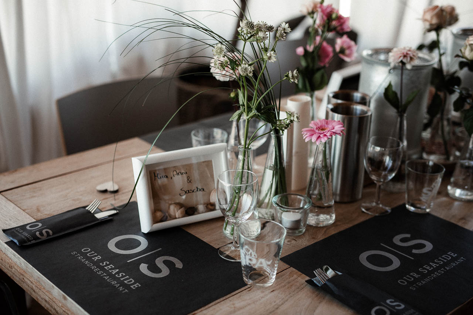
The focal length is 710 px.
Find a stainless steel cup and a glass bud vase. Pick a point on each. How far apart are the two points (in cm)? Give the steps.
Stainless steel cup: at (349, 149), depth: about 132.0 cm
Glass bud vase: at (244, 166), depth: about 118.5 cm
Difference across the image: about 19.6 cm
Depth difference = 132.0 - 118.5 = 13.5 cm
Straight-line distance = sqrt(difference across the image^2 + depth difference^2) = sqrt(19.6^2 + 13.5^2) = 23.8 cm
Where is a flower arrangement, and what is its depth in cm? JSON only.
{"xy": [439, 75], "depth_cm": 147.2}
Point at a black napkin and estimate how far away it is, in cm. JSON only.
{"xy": [363, 296], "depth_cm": 106.3}
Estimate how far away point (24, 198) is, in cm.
133.7
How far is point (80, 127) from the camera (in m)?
1.73
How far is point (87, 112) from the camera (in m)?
1.73
